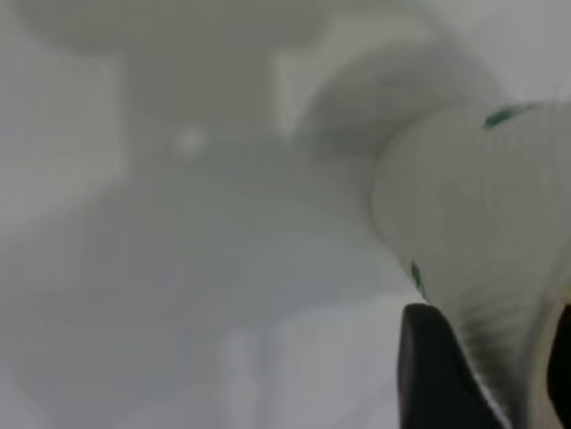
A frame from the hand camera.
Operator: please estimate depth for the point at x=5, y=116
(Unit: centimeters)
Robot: 18.7cm.
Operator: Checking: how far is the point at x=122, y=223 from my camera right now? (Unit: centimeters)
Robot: 20.6cm.
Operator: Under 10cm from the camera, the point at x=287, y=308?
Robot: No.
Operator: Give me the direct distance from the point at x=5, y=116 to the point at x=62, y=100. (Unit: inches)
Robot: 0.8in.
